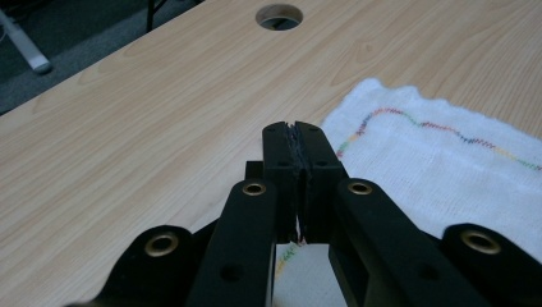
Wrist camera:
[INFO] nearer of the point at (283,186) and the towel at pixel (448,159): point at (283,186)
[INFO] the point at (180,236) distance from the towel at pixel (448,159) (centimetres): 19.5
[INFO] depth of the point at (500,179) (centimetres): 18.5
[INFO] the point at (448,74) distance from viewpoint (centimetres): 23.9
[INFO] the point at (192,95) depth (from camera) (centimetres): 23.2
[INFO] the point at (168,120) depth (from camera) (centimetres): 21.8
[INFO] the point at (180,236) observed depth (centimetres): 6.5
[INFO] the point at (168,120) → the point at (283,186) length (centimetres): 16.0
